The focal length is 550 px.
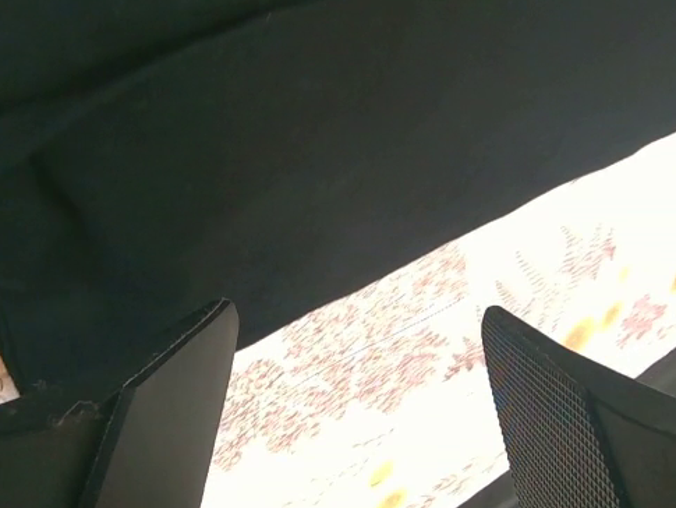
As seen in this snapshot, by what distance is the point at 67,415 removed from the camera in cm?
7.5

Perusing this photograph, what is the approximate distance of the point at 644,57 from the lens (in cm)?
27.2

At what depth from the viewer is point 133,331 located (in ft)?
0.596

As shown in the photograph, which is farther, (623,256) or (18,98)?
(623,256)

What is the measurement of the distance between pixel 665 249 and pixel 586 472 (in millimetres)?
389

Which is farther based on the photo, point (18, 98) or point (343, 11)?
point (343, 11)

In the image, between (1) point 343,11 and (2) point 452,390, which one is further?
(2) point 452,390

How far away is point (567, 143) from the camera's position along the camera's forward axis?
0.268 metres

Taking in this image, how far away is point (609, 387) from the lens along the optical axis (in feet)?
0.284

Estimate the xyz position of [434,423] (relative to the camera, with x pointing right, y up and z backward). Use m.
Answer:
(0.058, -0.102, -0.327)

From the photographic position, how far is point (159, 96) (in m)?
0.152

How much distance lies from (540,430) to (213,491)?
187 mm

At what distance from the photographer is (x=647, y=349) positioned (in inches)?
19.21

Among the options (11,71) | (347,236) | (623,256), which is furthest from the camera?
(623,256)

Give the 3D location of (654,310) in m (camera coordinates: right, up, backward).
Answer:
(0.268, -0.048, -0.451)

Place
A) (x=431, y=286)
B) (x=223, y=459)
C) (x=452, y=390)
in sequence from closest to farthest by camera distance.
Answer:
1. (x=223, y=459)
2. (x=431, y=286)
3. (x=452, y=390)

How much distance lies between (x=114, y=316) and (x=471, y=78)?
0.513 ft

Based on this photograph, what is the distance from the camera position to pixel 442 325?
0.284 metres

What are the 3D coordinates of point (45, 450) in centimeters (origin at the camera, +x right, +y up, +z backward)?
(-3.3, -2.2, -6.3)

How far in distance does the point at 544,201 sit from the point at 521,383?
195 millimetres

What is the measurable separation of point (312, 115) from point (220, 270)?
0.061 m

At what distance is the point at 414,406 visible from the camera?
0.306 meters

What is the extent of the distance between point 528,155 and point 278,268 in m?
0.135
